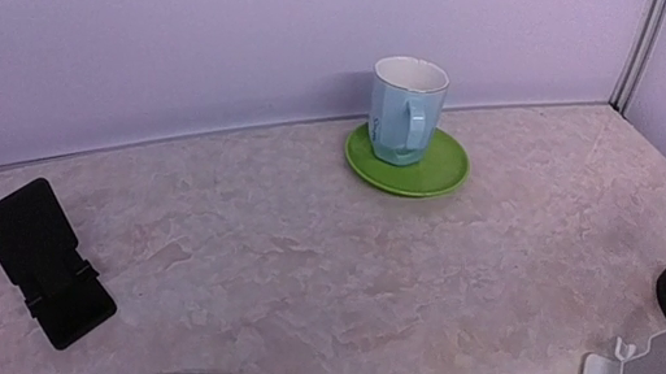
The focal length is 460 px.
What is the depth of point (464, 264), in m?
0.442
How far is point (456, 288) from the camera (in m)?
0.420
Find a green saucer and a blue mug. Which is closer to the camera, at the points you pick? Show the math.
Green saucer: pixel (442, 170), depth ≈ 53.5 cm
Blue mug: pixel (412, 131), depth ≈ 47.4 cm
Depths: 47.4 < 53.5
Answer: blue mug
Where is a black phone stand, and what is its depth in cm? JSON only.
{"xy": [29, 231], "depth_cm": 31.2}
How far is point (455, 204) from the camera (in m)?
0.504
